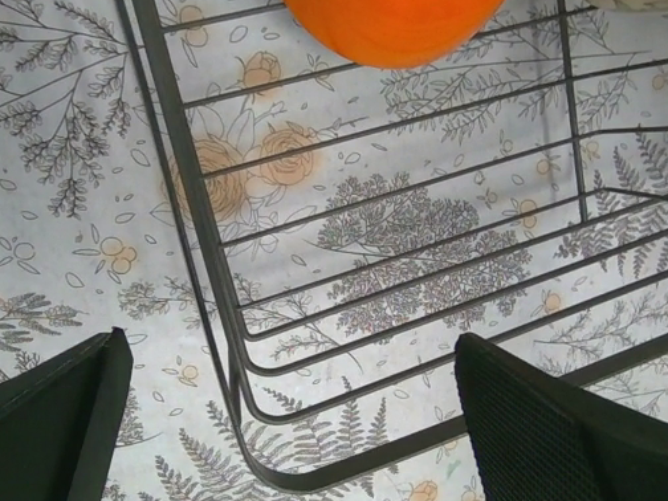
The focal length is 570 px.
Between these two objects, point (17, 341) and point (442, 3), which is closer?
point (442, 3)

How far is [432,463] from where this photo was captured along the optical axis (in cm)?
33.3

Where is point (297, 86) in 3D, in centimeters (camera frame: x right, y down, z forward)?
(-1.8, -7.7, 26.9)

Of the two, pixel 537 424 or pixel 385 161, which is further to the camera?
pixel 385 161

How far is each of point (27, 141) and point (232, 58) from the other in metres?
0.096

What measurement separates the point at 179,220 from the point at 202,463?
0.411 feet

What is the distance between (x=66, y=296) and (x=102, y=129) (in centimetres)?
7.6

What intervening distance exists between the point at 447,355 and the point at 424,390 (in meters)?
0.023

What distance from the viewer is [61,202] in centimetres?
24.2

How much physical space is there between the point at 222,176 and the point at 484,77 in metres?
0.146

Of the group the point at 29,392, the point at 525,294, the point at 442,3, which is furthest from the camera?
the point at 525,294

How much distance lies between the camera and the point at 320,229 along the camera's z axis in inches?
11.23

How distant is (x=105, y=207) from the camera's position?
249 mm

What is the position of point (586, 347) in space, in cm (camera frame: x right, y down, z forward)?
(15.4, 6.0, 35.7)

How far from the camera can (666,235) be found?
36.3 cm

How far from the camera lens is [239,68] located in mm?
259

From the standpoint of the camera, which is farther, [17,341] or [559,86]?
[559,86]

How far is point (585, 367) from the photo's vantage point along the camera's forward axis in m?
0.325

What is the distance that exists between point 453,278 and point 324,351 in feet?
0.270

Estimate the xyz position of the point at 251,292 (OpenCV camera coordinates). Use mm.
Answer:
(-41, 21, 278)

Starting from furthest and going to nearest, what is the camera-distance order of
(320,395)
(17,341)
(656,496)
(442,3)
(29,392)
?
(320,395)
(17,341)
(442,3)
(29,392)
(656,496)

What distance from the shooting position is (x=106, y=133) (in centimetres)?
24.4

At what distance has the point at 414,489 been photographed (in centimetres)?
33.2
